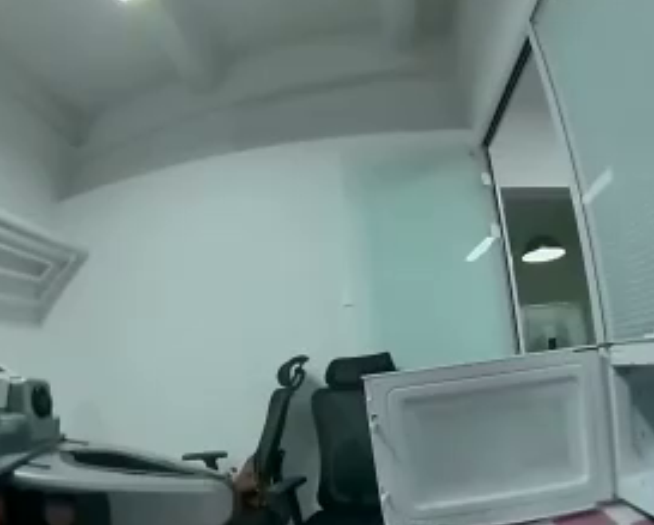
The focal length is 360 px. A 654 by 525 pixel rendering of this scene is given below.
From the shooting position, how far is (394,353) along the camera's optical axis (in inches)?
72.82

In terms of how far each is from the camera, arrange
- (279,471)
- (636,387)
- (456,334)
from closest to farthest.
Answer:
(636,387) → (279,471) → (456,334)

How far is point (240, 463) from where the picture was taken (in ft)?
6.067

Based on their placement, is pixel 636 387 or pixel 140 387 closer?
pixel 636 387

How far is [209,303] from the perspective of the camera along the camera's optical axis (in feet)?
7.107

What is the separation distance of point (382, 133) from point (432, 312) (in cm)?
118.8

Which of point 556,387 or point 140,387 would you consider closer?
point 556,387

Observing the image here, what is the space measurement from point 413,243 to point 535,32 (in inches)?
47.05

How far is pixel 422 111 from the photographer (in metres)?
2.318

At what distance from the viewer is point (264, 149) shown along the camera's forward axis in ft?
7.958

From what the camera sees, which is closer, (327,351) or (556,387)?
(556,387)

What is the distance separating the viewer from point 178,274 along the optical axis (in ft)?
7.450

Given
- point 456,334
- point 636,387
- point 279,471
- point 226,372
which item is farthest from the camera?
point 226,372

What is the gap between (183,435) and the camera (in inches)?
77.59

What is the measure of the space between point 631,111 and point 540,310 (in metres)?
1.270

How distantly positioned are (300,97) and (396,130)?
708mm

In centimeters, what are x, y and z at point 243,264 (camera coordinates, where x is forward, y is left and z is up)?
(219.2, 48.4, -0.7)

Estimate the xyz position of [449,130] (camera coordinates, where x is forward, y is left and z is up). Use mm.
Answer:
(2233, -729, 863)

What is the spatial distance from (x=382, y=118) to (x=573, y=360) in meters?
2.208

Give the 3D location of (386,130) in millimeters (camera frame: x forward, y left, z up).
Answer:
(2307, -347, 840)

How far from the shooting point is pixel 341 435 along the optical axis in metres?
1.504

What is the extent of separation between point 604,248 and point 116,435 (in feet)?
8.855

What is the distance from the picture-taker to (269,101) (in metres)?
2.560
